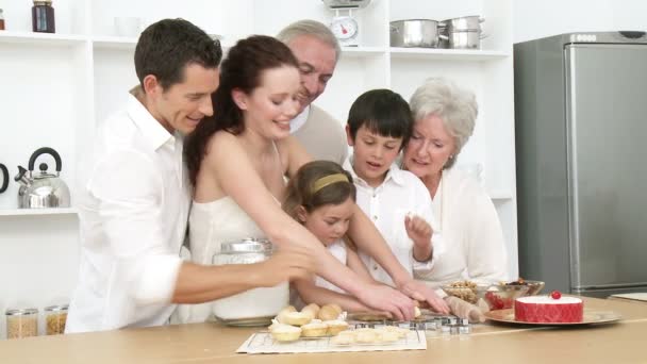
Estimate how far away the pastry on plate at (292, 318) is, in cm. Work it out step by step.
Endpoints: (277, 316), (311, 320)
Physical size ≈ 6.6 cm
Size in pixels = sqrt((311 - 277)^2 + (320 - 316)^2) = 34 px
Focal length ≈ 940 px
Depth = focal length * physical size / size in pixels = 940 * 6.6 / 34 = 182.5 cm
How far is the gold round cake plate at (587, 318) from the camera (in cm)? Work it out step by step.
Endpoints: (485, 318), (621, 316)
Physical size ≈ 28.9 cm
Size in pixels = sqrt((621 - 485)^2 + (318 - 316)^2) = 136 px
Depth = focal length * physical size / size in pixels = 940 * 28.9 / 136 = 199.8 cm
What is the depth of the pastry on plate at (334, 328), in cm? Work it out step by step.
Endpoints: (325, 326), (348, 326)
Physical size ≈ 4.6 cm
Size in pixels = 348 - 325 = 23 px
Depth = focal length * physical size / size in pixels = 940 * 4.6 / 23 = 188.0 cm
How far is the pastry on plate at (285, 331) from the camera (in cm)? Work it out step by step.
Endpoints: (269, 328), (301, 333)
Physical size ≈ 6.1 cm
Size in pixels = sqrt((301 - 269)^2 + (333 - 328)^2) = 32 px
Depth = focal length * physical size / size in pixels = 940 * 6.1 / 32 = 179.2 cm
